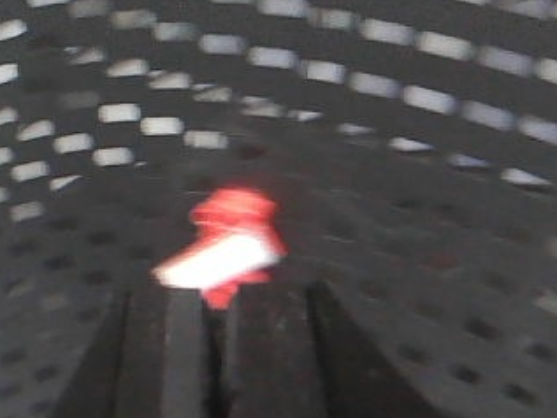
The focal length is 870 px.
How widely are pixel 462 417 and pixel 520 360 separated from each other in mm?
27

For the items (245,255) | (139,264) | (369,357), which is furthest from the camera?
(139,264)

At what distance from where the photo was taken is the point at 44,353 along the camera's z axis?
0.332 meters

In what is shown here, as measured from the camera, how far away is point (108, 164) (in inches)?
11.50

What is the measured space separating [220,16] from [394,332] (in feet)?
0.358

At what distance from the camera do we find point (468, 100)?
24.0cm

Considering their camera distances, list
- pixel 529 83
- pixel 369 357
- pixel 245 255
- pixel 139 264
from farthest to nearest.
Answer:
pixel 139 264 > pixel 245 255 > pixel 529 83 > pixel 369 357

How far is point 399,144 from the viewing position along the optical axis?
0.252 metres

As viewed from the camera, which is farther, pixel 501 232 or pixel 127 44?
pixel 127 44

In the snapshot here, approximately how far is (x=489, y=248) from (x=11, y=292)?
0.581 ft

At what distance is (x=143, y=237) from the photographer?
29.7 centimetres

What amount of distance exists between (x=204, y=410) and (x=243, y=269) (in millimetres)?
178

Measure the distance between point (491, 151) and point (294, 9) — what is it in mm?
67

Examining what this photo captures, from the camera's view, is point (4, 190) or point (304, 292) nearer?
point (304, 292)

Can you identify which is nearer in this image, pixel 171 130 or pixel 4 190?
pixel 171 130

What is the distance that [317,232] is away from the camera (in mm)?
272

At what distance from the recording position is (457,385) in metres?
0.274

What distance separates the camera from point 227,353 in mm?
100

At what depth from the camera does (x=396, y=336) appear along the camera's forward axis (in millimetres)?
274

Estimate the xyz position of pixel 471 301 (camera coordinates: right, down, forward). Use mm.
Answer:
(55, 26, 262)

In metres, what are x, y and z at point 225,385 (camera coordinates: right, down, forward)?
(-0.006, 0.018, 0.095)

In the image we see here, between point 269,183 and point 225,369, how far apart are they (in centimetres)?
17.6

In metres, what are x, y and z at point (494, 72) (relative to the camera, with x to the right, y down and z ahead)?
(0.057, -0.036, 0.234)
